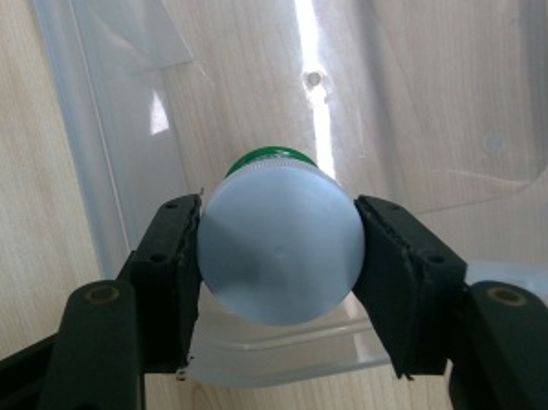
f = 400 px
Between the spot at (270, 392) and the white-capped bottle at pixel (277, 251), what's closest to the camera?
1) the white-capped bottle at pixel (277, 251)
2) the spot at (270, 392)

1

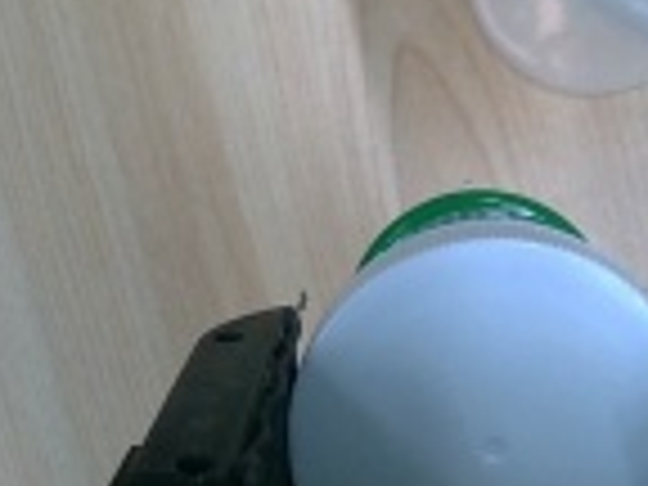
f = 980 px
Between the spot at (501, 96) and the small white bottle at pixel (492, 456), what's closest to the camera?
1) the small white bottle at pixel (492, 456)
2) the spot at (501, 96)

1

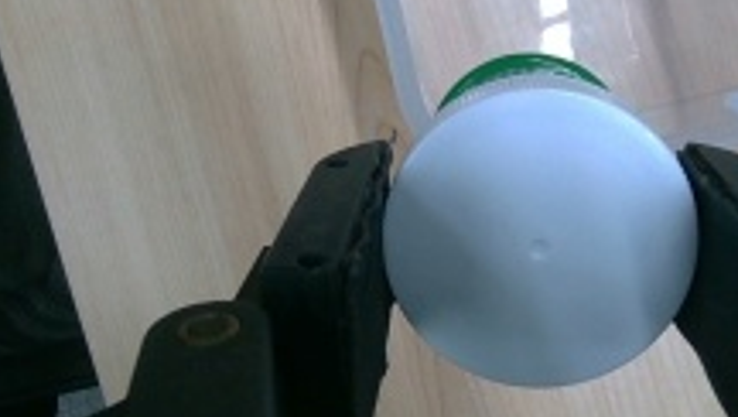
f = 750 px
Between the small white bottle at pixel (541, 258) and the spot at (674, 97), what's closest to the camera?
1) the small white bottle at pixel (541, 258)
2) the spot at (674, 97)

1

